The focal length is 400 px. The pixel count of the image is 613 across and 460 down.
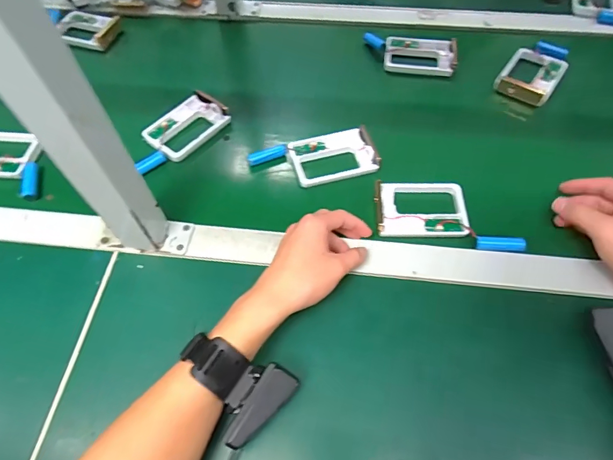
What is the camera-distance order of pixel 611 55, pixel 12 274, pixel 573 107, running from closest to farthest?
pixel 12 274 → pixel 611 55 → pixel 573 107

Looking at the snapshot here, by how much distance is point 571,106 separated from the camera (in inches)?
42.48

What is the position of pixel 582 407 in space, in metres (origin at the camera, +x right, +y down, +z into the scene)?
(0.234, 0.150, 0.342)

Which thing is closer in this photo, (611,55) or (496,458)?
(496,458)

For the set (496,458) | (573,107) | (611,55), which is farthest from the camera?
(573,107)

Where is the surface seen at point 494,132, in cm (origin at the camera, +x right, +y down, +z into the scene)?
(55.4, -28.8, 118.9)

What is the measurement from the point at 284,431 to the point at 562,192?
382mm

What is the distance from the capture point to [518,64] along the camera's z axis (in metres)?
0.604

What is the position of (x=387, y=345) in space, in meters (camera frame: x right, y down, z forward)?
(0.074, 0.105, 0.366)

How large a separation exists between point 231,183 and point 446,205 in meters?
0.261

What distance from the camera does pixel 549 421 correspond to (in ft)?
1.118

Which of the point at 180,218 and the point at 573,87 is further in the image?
the point at 573,87

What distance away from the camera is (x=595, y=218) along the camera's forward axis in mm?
378

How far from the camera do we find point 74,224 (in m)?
0.814

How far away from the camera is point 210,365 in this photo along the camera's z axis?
11.85 inches

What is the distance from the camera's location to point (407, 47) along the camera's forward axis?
614mm

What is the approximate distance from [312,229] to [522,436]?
0.817 ft

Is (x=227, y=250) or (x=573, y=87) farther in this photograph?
(x=573, y=87)

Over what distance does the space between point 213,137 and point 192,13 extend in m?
0.308

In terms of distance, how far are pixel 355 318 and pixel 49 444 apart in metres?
0.286

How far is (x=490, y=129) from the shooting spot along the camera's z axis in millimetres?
1188

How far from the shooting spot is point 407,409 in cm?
34.7

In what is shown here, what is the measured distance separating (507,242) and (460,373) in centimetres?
15.3
